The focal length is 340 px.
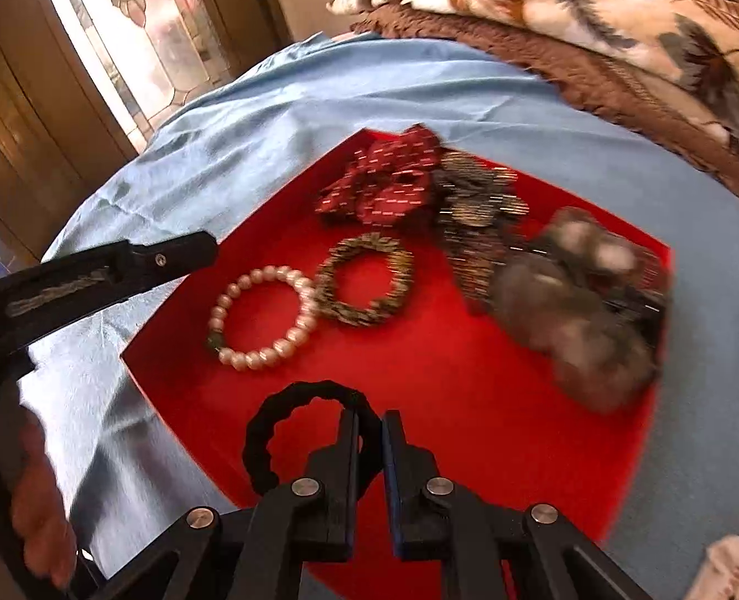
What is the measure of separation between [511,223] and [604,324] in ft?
0.23

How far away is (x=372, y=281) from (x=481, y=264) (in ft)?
0.21

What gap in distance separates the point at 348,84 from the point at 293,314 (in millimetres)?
356

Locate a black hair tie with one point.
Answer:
[279, 413]

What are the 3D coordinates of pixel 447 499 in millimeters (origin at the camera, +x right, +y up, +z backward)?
(19, -48, -70)

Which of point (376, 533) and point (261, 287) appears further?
point (261, 287)

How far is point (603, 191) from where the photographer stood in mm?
223

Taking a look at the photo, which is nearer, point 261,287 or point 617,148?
point 261,287

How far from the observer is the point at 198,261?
14.4 centimetres

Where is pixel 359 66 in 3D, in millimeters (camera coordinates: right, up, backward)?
(-12, 346, -414)

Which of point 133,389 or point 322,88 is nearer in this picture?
point 133,389

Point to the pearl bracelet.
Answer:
(259,316)

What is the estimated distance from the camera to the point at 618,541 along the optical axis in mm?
95

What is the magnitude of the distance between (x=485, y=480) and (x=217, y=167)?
0.36m

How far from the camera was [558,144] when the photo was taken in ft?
0.86

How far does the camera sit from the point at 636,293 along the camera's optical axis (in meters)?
0.12

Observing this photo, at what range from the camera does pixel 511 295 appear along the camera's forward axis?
11.3 cm

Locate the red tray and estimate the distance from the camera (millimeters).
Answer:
(480, 447), 135 millimeters

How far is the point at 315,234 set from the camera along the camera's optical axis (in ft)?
0.72

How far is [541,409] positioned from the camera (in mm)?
139
